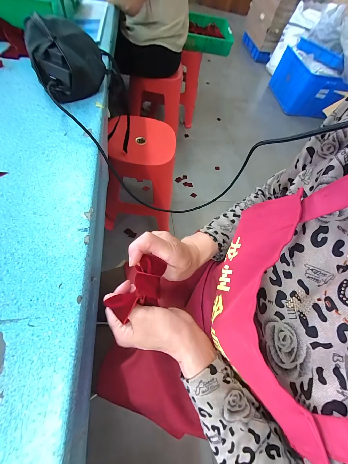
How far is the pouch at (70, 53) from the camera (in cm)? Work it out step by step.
Edge pixels: (65, 18), (65, 103)
Real size ~ 18.5 cm
Size in pixels = 103 - 18 = 85 px
Focal length ~ 200 px
Depth = focal length * real size / size in pixels = 200 * 18.5 / 85 = 43.5 cm
